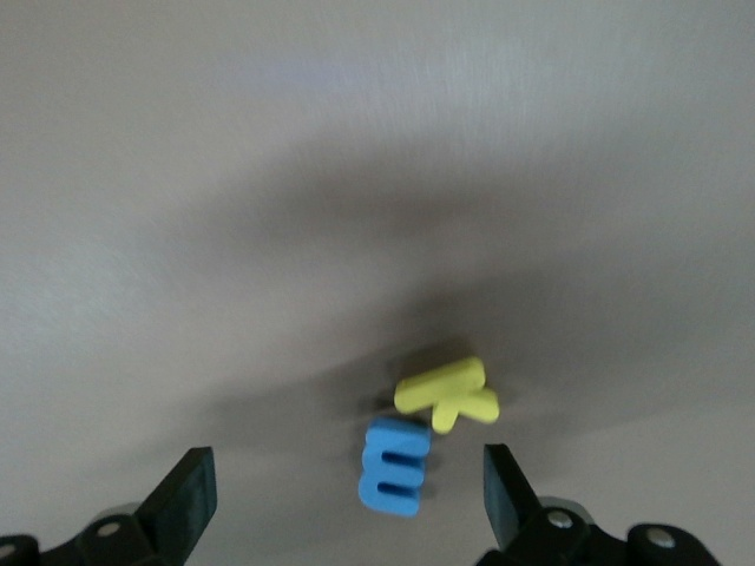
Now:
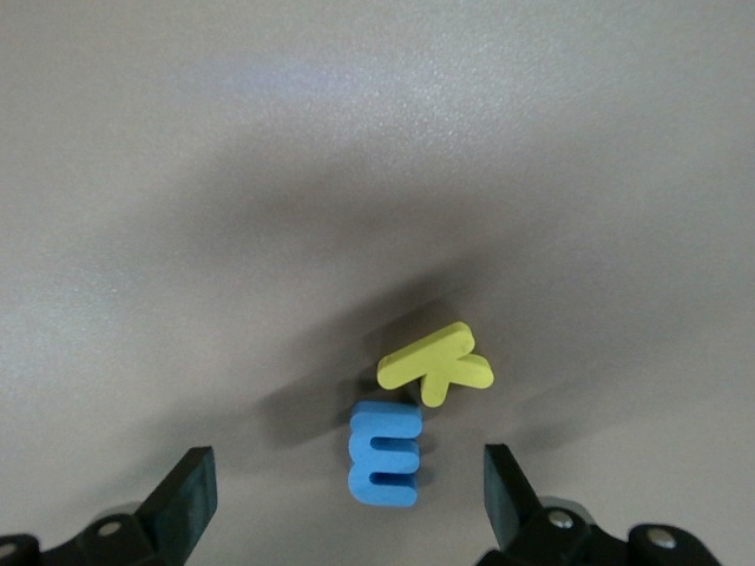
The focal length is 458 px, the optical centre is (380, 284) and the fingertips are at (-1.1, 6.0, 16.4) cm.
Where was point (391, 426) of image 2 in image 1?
[401, 443]
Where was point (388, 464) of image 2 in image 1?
[395, 476]
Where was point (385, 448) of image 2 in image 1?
[394, 462]
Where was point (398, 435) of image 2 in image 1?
[407, 453]
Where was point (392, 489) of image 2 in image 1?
[396, 499]
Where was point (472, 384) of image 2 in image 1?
[480, 417]
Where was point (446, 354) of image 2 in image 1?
[458, 388]
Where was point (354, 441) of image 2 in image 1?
[367, 453]
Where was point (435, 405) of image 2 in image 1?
[444, 430]
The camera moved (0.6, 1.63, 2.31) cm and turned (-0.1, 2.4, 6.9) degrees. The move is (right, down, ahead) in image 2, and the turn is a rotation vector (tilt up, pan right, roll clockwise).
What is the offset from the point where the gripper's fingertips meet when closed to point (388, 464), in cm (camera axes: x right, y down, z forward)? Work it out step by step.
Match in image 1: (395, 476)
Lens distortion: small, but the point shifts too little to triangulate reliably
Depth ≈ 15.8 cm
Right of the camera = (x − centre x) × depth ÷ focal length = (388 − 380) × 15.8 ÷ 458 = 0.3 cm
Down from the camera = (y − centre y) × depth ÷ focal length = (464 − 284) × 15.8 ÷ 458 = 6.2 cm
From the fingertips = (right, down, depth) − fingertips = (0.3, 6.2, 15.8) − (-1.1, 6.0, 16.4) = (1.4, 0.2, -0.6) cm
Is that point where the fingertips would close? yes
